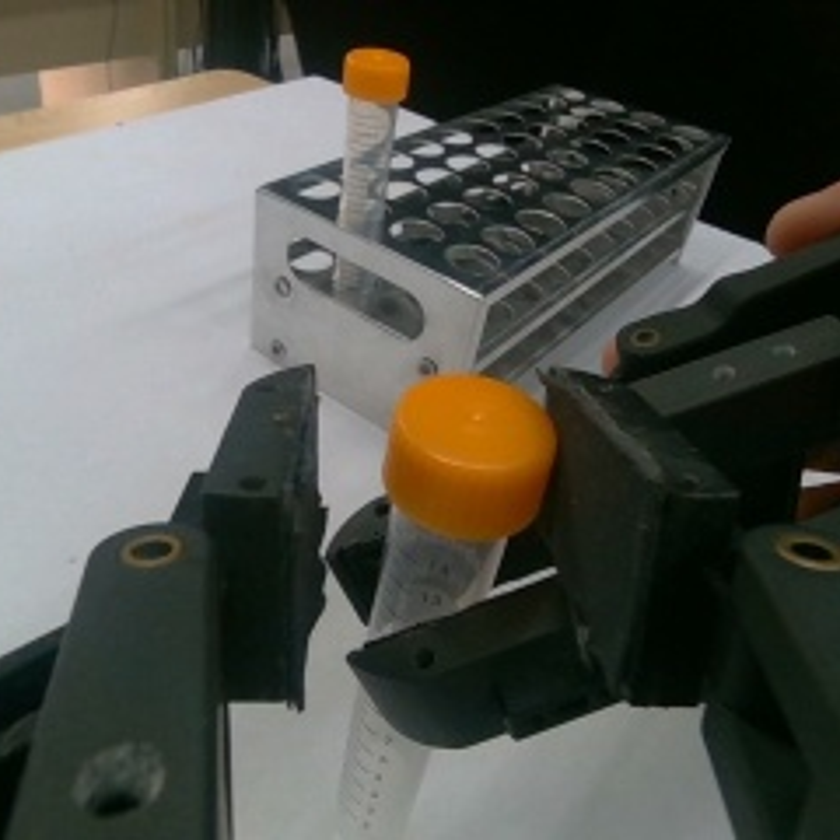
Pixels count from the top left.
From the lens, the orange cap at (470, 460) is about 3.6 in away.
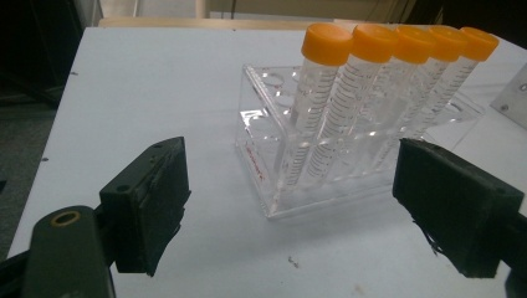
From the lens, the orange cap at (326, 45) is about 4.3 in away.
